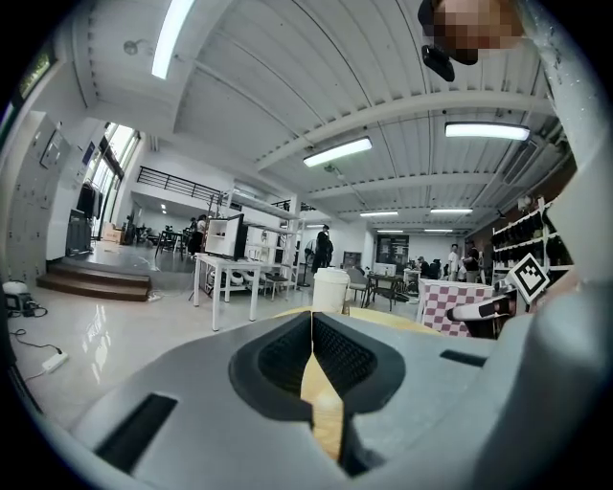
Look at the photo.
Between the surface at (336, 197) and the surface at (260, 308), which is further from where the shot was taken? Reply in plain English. It would be the surface at (336, 197).
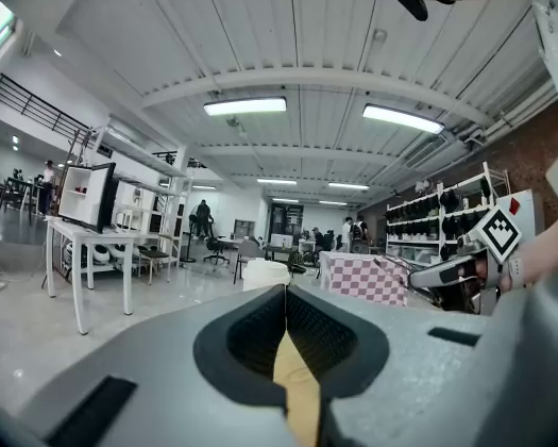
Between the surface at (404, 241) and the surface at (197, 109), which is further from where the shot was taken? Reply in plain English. It would be the surface at (404, 241).
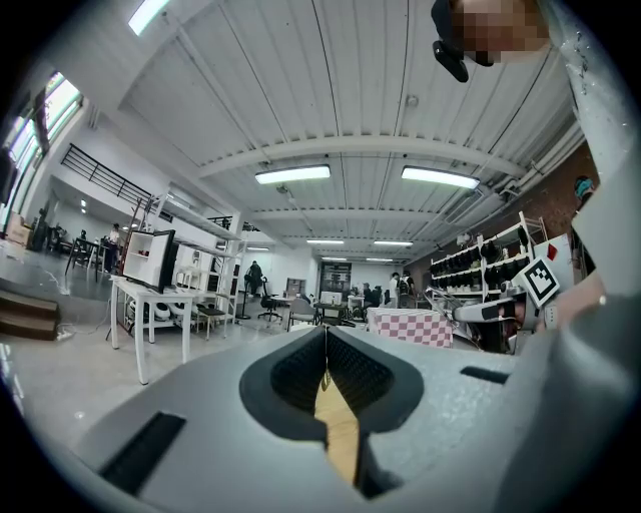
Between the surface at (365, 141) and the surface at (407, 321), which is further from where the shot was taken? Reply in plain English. It would be the surface at (365, 141).
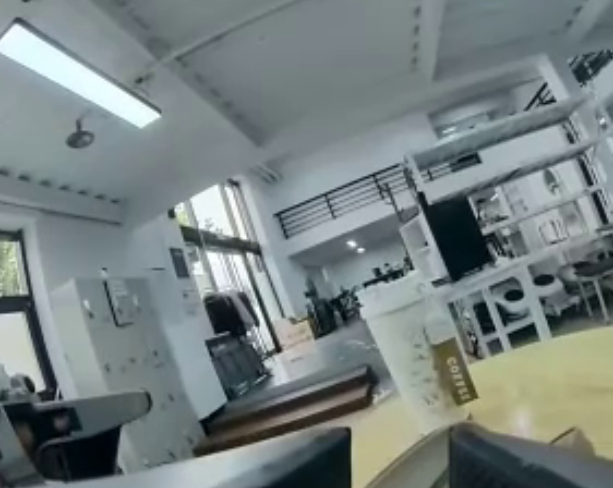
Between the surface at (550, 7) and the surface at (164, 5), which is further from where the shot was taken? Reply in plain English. It would be the surface at (550, 7).
